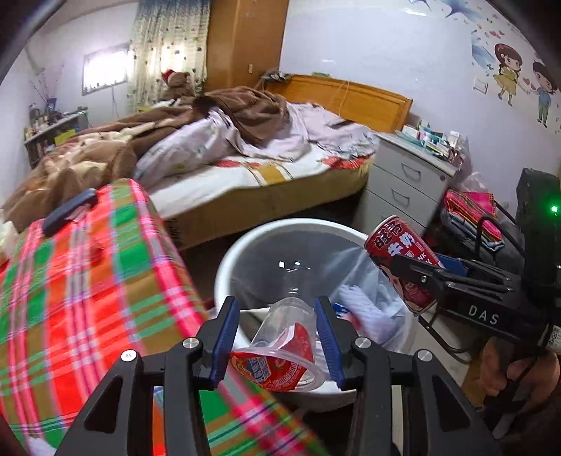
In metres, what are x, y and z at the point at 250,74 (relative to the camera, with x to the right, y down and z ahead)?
(-0.263, -1.645, 1.573)

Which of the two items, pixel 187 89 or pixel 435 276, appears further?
pixel 187 89

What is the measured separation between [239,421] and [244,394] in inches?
0.99

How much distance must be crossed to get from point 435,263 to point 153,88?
277.9cm

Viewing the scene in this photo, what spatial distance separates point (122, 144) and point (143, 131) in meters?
0.12

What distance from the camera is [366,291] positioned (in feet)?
1.01

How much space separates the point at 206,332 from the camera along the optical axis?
0.08 m

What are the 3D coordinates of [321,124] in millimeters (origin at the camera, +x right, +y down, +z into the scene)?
(250, -701, 1088)

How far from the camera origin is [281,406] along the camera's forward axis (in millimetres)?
145

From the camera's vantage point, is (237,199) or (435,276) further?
(237,199)

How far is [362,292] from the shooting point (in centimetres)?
30.1

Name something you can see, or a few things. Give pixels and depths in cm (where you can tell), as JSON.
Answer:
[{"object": "dark remote", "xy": [70, 210]}, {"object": "white trash bin", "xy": [231, 256], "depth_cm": 24.9}, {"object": "grey drawer cabinet", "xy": [403, 182], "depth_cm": 83.0}, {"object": "clear plastic cup", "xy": [284, 340]}, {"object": "unmade bed", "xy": [245, 161], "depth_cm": 77.7}, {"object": "can", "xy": [391, 241], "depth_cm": 16.5}]

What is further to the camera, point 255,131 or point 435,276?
point 255,131

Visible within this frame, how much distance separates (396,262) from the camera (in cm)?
15.4

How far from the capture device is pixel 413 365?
6.1 cm

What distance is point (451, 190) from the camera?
2.116 ft

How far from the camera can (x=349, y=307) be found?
0.934 ft

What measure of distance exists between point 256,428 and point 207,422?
40 mm
